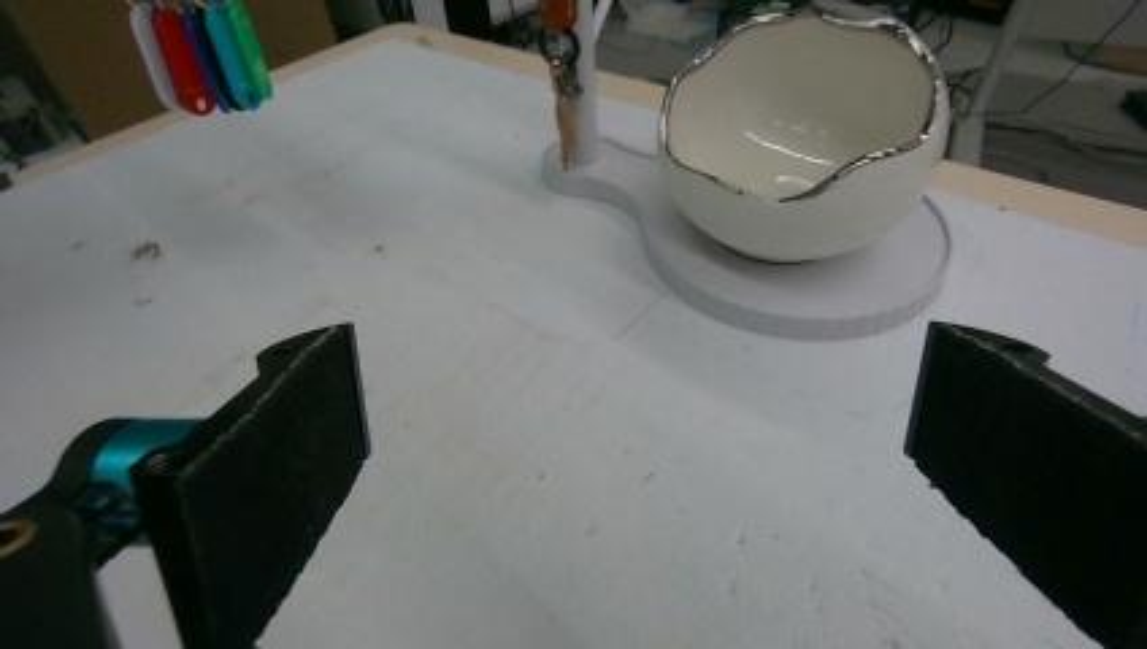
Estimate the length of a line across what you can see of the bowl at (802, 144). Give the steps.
True span ≈ 12.5 cm
Edges: (658, 133), (945, 133)
Apparent span = 945 − 658 = 287 px
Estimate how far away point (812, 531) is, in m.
0.221
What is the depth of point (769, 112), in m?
0.334
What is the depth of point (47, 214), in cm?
42.1
